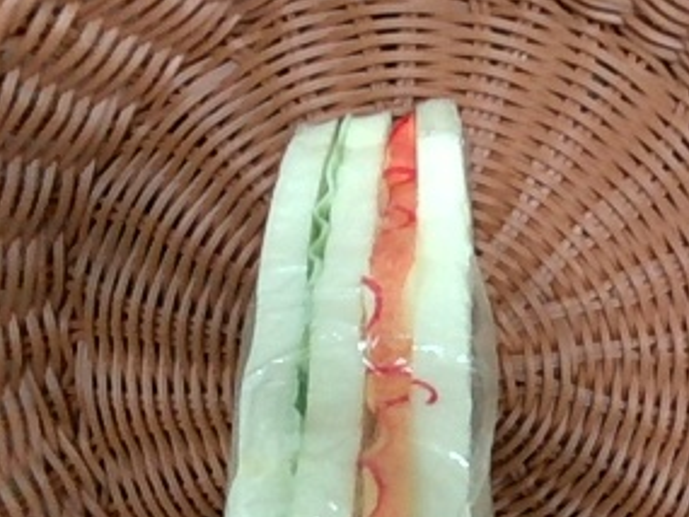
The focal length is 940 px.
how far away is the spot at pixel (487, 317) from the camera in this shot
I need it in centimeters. ~23 cm
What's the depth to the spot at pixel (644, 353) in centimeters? ~26 cm
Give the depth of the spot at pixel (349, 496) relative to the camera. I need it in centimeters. ~18 cm
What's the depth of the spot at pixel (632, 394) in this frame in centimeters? ~26 cm
